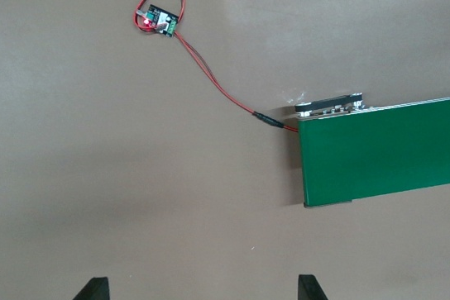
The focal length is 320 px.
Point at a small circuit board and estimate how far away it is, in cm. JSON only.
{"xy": [160, 18], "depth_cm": 51.5}
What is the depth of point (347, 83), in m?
0.570
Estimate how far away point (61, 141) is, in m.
0.563
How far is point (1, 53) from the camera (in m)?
0.520
